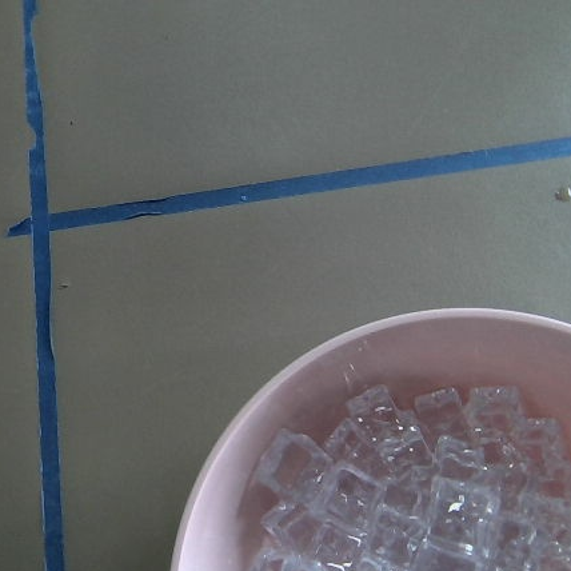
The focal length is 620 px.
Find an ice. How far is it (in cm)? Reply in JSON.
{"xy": [294, 466], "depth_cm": 26.5}
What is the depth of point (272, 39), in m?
0.351
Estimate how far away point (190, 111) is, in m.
0.348
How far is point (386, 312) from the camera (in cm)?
31.6
